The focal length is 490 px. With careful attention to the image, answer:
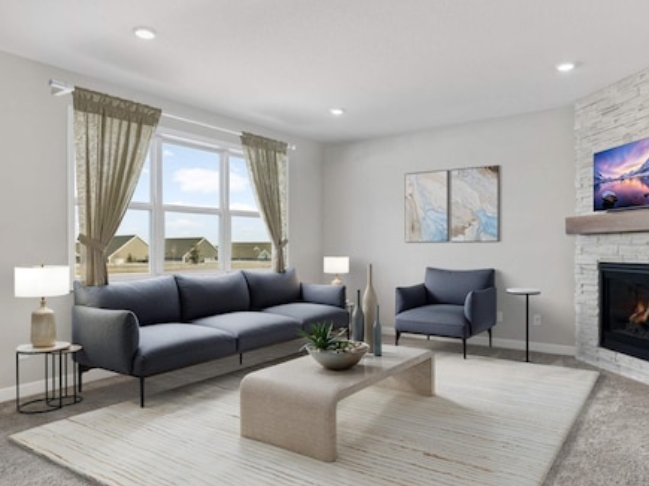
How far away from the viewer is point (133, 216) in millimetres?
4826

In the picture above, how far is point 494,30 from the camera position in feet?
10.8

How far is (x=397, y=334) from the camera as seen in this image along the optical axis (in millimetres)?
5125

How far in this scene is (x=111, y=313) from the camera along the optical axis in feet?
11.9

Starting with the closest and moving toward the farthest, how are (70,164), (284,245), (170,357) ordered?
(170,357) < (70,164) < (284,245)

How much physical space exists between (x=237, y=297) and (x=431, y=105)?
2797 millimetres

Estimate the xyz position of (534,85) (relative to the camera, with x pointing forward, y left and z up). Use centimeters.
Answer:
(438, -191, 142)

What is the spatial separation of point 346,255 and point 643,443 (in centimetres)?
447

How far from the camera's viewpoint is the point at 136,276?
15.8 ft

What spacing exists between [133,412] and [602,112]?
183 inches

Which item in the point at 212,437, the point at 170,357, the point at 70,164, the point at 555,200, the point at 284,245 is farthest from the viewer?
the point at 284,245

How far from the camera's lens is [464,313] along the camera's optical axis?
15.6 feet

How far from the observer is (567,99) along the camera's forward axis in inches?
187

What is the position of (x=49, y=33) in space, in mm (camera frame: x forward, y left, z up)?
(3526, 1845, 1417)

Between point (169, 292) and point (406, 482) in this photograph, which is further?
point (169, 292)

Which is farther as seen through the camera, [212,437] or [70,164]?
[70,164]

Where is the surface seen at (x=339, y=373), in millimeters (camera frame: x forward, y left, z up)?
(2951, -96, -785)

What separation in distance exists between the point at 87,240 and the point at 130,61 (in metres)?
1.48

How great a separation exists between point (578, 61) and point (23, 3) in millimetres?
3855

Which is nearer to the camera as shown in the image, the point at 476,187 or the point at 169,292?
the point at 169,292

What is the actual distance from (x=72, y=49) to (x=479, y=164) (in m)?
4.11

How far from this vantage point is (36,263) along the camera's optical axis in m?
4.06

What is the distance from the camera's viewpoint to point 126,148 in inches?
177
